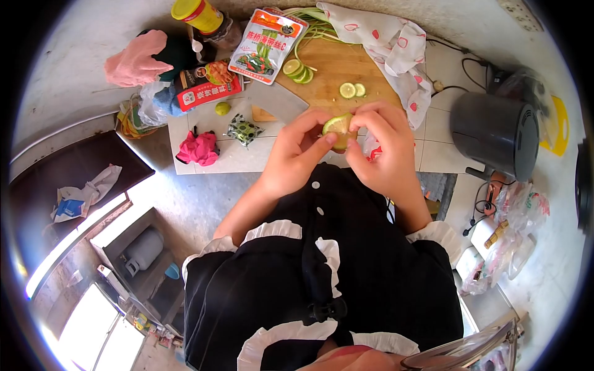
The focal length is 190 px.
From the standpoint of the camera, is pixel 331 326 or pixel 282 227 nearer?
pixel 331 326

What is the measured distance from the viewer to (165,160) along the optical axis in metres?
1.54

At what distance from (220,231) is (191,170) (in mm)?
435

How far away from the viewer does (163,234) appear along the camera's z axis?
1.88 meters

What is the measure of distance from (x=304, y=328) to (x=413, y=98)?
0.61 meters

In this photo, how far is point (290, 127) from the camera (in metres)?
0.20

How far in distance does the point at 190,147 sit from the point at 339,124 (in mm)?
508

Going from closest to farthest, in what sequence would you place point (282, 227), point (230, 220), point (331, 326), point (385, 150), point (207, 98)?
1. point (331, 326)
2. point (385, 150)
3. point (282, 227)
4. point (230, 220)
5. point (207, 98)

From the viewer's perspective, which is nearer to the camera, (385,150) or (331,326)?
(331,326)

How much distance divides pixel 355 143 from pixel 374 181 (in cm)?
4.9

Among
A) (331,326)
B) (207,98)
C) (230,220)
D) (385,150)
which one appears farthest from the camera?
(207,98)

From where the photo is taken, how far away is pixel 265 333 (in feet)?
0.43

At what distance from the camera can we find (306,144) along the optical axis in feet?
0.80

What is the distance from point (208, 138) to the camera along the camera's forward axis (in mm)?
531

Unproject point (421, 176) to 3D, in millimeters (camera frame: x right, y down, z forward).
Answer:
(646, -61, 883)

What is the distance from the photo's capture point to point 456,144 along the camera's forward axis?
0.51m

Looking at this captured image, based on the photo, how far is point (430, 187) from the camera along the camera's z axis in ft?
2.67

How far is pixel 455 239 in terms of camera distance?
257 mm

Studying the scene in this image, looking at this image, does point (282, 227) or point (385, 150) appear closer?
point (385, 150)

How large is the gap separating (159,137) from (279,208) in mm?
1817

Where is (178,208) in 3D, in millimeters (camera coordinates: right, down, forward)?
(-1341, 223, 1729)

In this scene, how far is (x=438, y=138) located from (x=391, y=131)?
0.55m

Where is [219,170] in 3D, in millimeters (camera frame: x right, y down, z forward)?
(-285, -60, 610)
